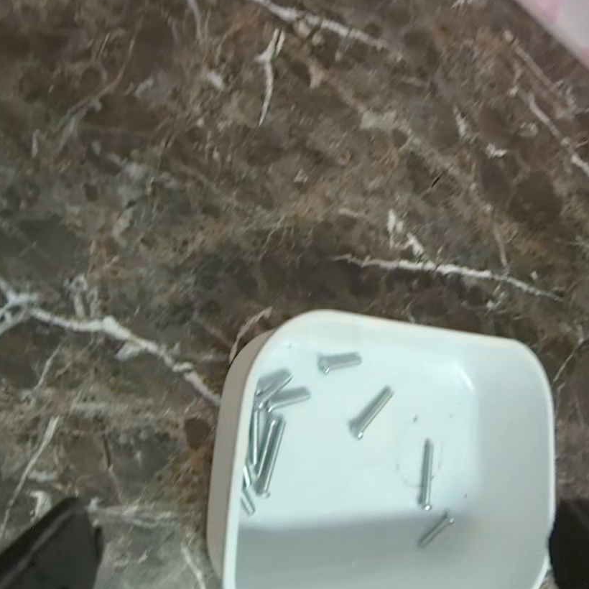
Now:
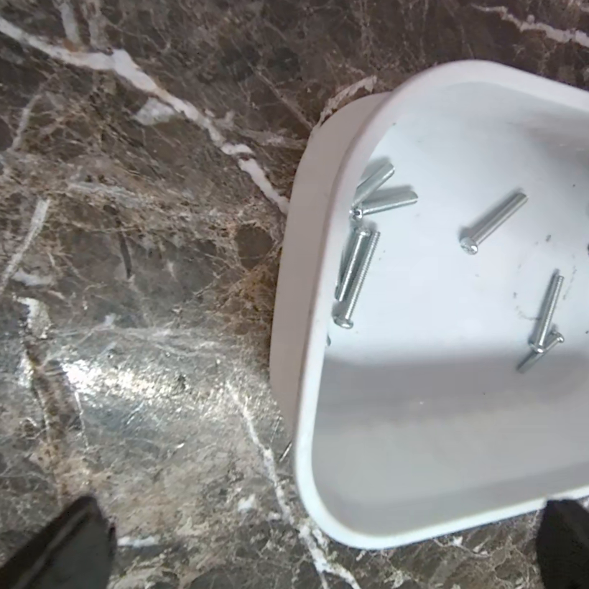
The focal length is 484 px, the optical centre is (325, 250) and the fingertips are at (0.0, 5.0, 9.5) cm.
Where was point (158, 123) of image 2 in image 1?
[130, 358]
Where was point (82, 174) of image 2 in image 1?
[81, 397]
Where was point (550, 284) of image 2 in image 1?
[425, 454]
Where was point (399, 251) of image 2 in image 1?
[303, 438]
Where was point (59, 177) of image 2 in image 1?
[66, 401]
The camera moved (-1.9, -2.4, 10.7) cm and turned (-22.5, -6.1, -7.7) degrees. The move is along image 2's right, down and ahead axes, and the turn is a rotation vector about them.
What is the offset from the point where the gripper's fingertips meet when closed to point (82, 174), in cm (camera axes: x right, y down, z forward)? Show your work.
Same point in image 1: (81, 397)
Lens distortion: small
With the camera's turn undone = (81, 397) rotated by (22.5, 6.1, 7.7) degrees = (145, 173)
Shift in x = 145 − 82 = 63 px
Pixels from centre = 145 − 325 = -180 px
Depth = (focal length × move right − pixels from centre × move ahead) ÷ shift = (484 × (-1.9) − (-180) × 10.7) ÷ 63 = (-919.6 − (-1926)) ÷ 63 = 1006.4 ÷ 63 = 16.0 cm
Right of the camera = (x − centre x) × depth ÷ focal length = (82 − 325) × 16.0 ÷ 484 = -8.0 cm
Down from the camera = (y − centre y) × depth ÷ focal length = (174 − 250) × 16.0 ÷ 484 = -2.5 cm
From the fingertips = (right, down, depth) − fingertips = (-8.0, -2.5, 16.0) − (0.0, 5.0, 9.5) = (-8.0, -7.5, 6.5) cm
Is that point where the fingertips would close? no
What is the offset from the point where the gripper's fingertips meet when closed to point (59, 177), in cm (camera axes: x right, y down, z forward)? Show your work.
Same point in image 1: (66, 401)
Lens distortion: small
With the camera's turn undone = (66, 401) rotated by (22.5, 6.1, 7.7) degrees = (131, 174)
Shift in x = 131 − 59 = 72 px
Pixels from centre = 131 − 325 = -194 px
Depth = (focal length × move right − pixels from centre × move ahead) ÷ shift = (484 × (-1.9) − (-194) × 10.7) ÷ 72 = (-919.6 − (-2075.8)) ÷ 72 = 1156.2 ÷ 72 = 16.1 cm
Right of the camera = (x − centre x) × depth ÷ focal length = (59 − 325) × 16.1 ÷ 484 = -8.8 cm
Down from the camera = (y − centre y) × depth ÷ focal length = (177 − 250) × 16.1 ÷ 484 = -2.4 cm
From the fingertips = (right, down, depth) − fingertips = (-8.8, -2.4, 16.1) − (0.0, 5.0, 9.5) = (-8.8, -7.4, 6.6) cm
Is that point where the fingertips would close? no
